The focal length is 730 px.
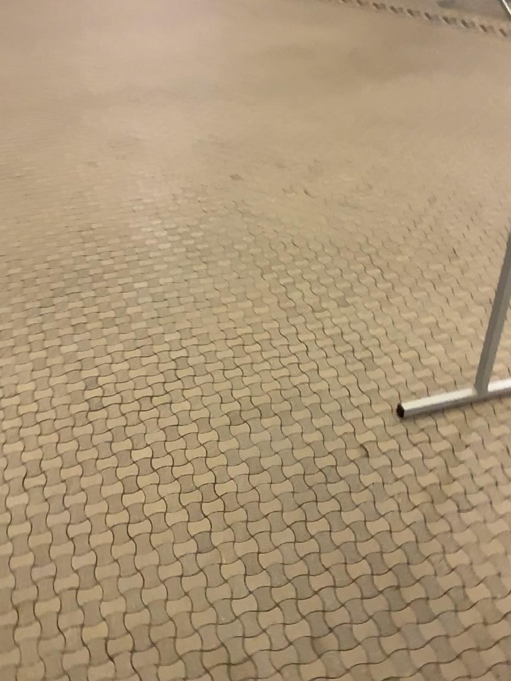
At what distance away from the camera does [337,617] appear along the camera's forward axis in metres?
1.38

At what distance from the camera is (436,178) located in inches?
107

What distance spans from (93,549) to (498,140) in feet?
7.66

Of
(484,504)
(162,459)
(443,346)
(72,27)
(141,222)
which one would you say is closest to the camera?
(484,504)

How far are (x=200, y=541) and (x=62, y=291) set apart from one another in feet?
3.28

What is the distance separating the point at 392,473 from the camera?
64.7 inches

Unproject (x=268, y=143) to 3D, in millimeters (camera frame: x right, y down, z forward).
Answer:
(53, -809, 2962)

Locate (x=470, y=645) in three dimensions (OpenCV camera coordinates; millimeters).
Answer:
(391, 551, 1337)

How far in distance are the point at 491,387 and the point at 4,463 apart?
46.4 inches

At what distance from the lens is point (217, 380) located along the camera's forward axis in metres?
1.89

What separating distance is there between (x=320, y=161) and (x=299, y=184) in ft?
0.70

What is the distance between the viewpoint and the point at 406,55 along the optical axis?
12.5ft

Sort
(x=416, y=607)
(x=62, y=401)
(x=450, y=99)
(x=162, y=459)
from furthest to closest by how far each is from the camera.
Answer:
(x=450, y=99) > (x=62, y=401) > (x=162, y=459) > (x=416, y=607)

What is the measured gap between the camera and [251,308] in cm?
212

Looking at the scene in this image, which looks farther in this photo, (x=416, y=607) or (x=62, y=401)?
(x=62, y=401)

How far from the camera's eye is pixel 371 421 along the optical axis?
5.79 feet

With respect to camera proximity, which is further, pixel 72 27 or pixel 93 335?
pixel 72 27

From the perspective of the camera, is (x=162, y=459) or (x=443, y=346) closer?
(x=162, y=459)

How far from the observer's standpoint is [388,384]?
1.86 metres

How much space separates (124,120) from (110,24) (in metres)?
1.47

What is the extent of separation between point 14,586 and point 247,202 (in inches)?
61.5

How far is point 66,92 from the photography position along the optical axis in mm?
3451

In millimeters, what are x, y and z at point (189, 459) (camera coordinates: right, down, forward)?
(-151, 273, 1692)
